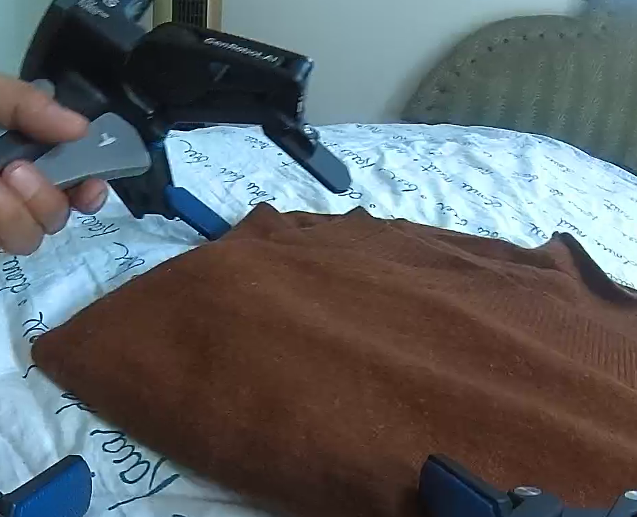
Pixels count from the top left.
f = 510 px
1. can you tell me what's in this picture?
a brown knitted garment is laid out on a bed with a white, script-printed cover, while a hand holds a black gripper over at the upper left and another gripper's jaws show along the bottom edge.
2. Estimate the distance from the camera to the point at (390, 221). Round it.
Approx. 0.36 metres.
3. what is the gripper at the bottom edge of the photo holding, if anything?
nothing clamped in it
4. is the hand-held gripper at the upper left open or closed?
it's open, with its two jaws spread apart.
